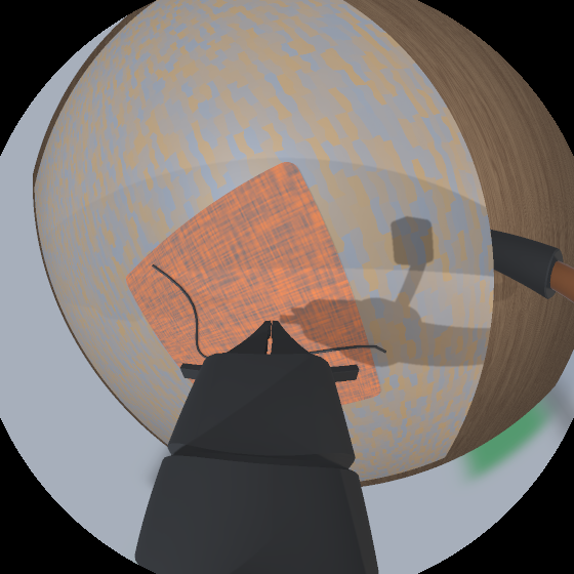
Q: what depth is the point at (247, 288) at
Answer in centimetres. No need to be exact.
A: About 21 centimetres.
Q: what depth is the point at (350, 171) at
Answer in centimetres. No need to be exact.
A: About 15 centimetres.
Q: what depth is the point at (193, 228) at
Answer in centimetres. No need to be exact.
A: About 19 centimetres.
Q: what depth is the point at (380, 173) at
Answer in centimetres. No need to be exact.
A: About 15 centimetres.
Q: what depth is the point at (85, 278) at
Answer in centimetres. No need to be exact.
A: About 28 centimetres.
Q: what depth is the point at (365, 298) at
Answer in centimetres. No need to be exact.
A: About 19 centimetres.
